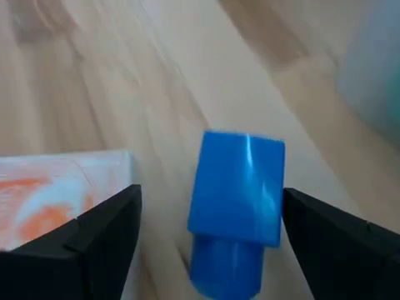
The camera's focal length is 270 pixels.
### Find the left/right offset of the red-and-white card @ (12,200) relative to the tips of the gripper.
Probably 3.3 in left.

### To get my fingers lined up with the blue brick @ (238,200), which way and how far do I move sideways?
0.3 in right.

